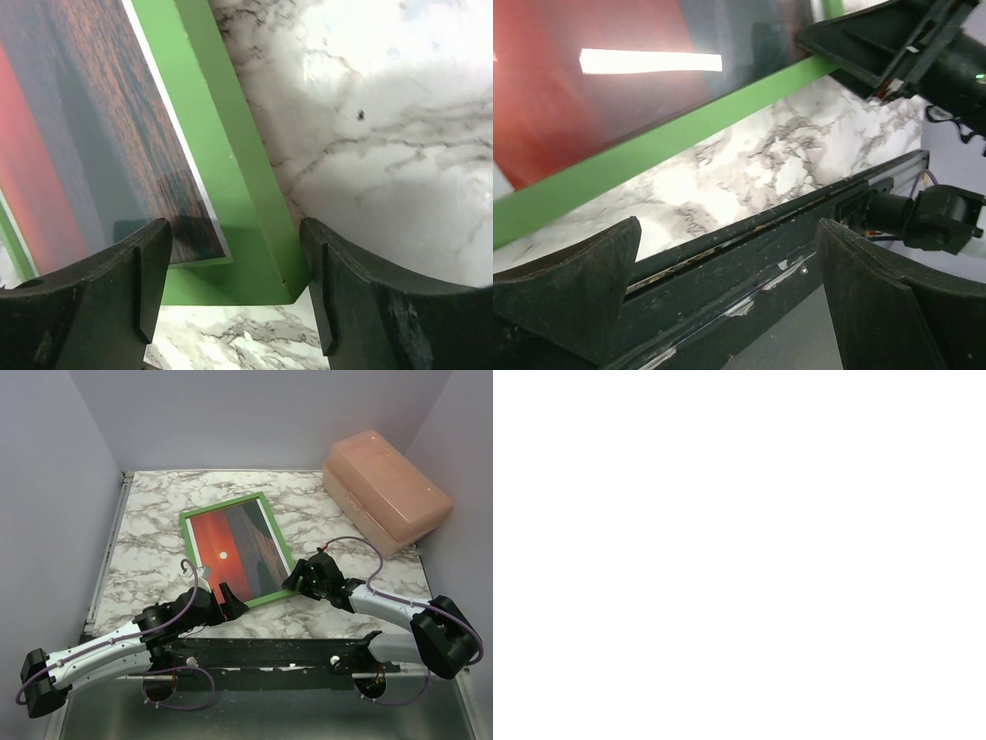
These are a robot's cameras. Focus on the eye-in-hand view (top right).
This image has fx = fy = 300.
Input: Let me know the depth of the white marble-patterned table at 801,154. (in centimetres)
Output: 35.1 cm
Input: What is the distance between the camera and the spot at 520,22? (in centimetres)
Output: 15.5 cm
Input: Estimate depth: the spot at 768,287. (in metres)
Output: 0.344 m
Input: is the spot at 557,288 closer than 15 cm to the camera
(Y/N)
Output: Y
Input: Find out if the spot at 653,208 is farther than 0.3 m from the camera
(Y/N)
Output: N
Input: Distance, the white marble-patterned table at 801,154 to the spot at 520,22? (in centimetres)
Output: 27.3 cm
